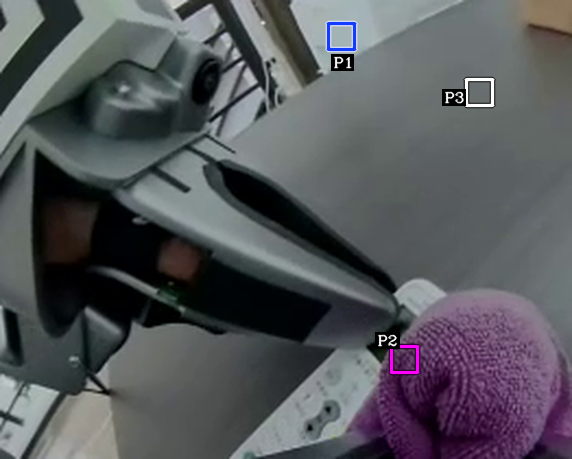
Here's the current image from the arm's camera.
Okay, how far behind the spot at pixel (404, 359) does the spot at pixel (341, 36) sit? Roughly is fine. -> ~49 cm
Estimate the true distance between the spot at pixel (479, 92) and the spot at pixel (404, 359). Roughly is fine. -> ~26 cm
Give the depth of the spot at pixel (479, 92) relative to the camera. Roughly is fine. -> ~24 cm
